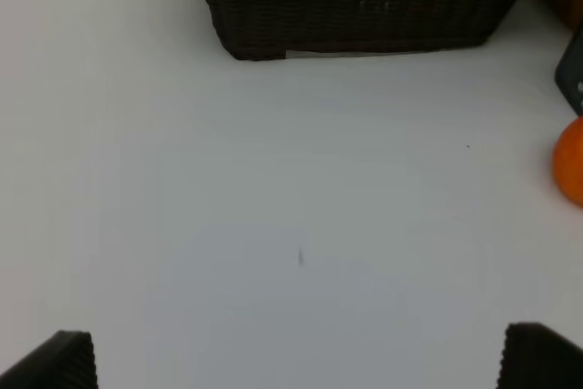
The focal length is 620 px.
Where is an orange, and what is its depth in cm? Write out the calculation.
Position in the image: (578, 148)
Opposite edges: (577, 119), (577, 203)
Size in the image = 203 - 119 = 84 px
True size ≈ 6.1 cm
Distance = focal length × true size / size in the image = 620 × 6.1 / 84 = 45.0 cm
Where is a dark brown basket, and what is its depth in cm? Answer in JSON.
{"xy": [374, 3], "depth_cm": 49.4}
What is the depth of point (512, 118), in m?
0.52
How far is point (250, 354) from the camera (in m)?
0.39
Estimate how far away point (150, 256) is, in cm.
42.5
